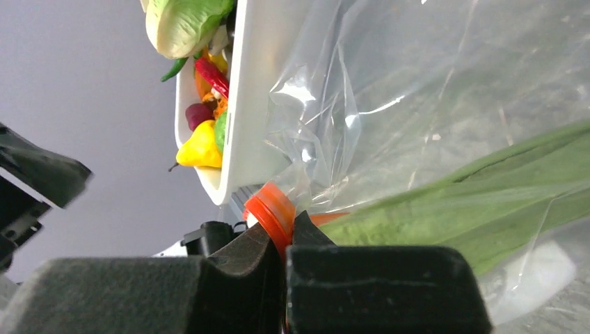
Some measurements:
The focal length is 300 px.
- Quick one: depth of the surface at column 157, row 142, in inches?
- Somewhere near 27.1 inches.
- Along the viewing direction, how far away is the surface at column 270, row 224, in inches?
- The surface at column 270, row 224 sits about 4.0 inches away.
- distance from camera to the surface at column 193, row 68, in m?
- 0.558 meters from the camera.
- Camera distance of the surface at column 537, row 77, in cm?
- Depth: 21.7 centimeters.
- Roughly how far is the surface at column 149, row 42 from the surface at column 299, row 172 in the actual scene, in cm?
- roughly 43.7 centimeters
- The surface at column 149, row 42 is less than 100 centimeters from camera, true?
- Yes.
